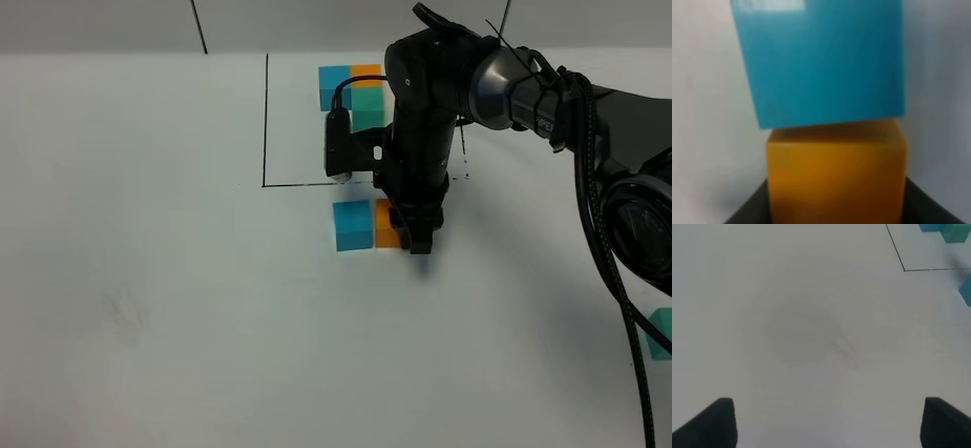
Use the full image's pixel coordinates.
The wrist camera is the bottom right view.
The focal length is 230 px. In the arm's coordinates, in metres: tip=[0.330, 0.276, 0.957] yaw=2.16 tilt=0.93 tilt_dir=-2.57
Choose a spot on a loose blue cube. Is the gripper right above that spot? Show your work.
Loose blue cube: pixel (966, 290)
Going straight down, the gripper lands at: (817, 444)
Gap right in the picture: about 0.253 m
Gap up in the picture: about 0.238 m
Picture right, in the arm's axes = (cos(yaw), sin(yaw)) = (cos(2.16), sin(2.16)) = (-0.556, 0.831)
Picture up, in the arm's axes = (-sin(yaw), cos(yaw)) = (-0.831, -0.556)
Move = gap right * picture right + gap up * picture up = 0.253 * (-0.556, 0.831) + 0.238 * (-0.831, -0.556) = (-0.338, 0.078) m
New position = tip + move = (0.330, 0.276) + (-0.338, 0.078) = (-0.008, 0.354) m
Length of the move = sqrt((-0.338)^2 + 0.078^2) = 0.347 m
Lined up (within 0.02 m)? 0.347 >= 0.02, so no
